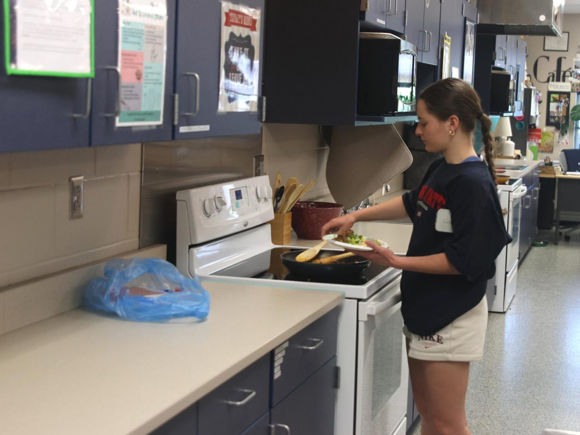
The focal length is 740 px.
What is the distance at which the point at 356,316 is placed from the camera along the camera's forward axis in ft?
7.70

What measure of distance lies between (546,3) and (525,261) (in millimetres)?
2899

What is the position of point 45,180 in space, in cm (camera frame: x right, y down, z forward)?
(-63, -10, 191)

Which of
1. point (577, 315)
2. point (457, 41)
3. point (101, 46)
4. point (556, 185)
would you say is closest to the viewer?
point (101, 46)

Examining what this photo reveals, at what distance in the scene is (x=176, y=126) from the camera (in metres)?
1.89

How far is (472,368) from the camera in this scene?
4175mm

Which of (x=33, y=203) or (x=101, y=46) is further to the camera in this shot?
(x=33, y=203)

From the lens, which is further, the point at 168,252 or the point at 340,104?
the point at 340,104

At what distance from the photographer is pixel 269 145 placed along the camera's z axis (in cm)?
325

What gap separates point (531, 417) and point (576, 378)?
2.19 feet

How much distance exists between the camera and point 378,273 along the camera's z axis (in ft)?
8.53

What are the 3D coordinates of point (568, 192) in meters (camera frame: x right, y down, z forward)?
(3.06, -0.27, 8.15)

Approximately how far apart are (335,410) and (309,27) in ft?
4.85

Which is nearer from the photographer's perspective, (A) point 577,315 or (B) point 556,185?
(A) point 577,315

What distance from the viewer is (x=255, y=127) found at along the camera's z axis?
7.80ft

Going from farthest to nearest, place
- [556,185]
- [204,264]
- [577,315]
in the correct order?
[556,185], [577,315], [204,264]

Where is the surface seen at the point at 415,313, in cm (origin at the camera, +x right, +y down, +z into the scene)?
(39, 30, 229)

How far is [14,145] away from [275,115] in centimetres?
179

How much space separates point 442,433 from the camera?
2.35m

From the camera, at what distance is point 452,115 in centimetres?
221

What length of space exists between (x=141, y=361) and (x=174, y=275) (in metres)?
0.54

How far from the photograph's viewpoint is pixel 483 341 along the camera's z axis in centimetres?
226

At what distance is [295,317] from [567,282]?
4.94 m
